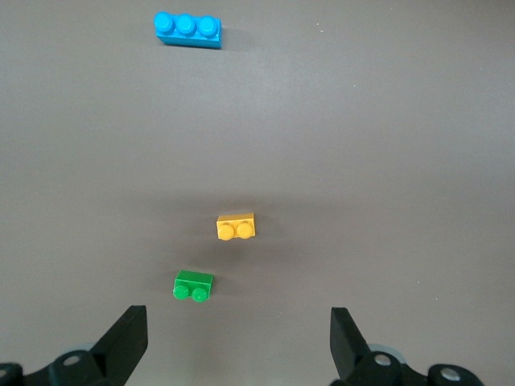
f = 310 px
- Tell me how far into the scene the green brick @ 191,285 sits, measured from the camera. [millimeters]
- 532 mm
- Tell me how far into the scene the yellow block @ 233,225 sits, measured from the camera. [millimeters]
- 513 mm
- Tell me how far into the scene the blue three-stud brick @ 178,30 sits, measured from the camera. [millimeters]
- 455 mm
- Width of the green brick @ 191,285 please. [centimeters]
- 6.0 cm
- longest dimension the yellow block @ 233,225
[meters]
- 0.060 m
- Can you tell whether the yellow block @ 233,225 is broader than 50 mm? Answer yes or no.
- no
